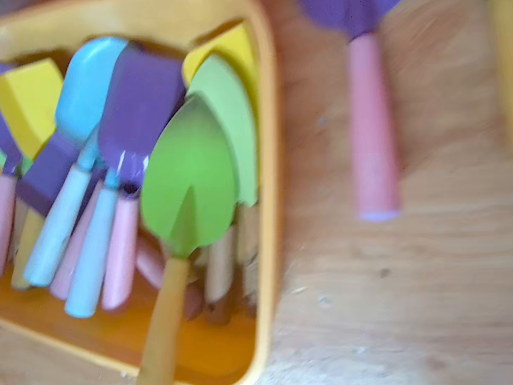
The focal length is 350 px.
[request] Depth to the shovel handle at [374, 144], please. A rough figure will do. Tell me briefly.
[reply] The shovel handle at [374, 144] appears at a camera distance of 202 millimeters.
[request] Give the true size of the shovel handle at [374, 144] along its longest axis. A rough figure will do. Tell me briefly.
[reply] The overall length of the shovel handle at [374, 144] works out to 103 millimeters.
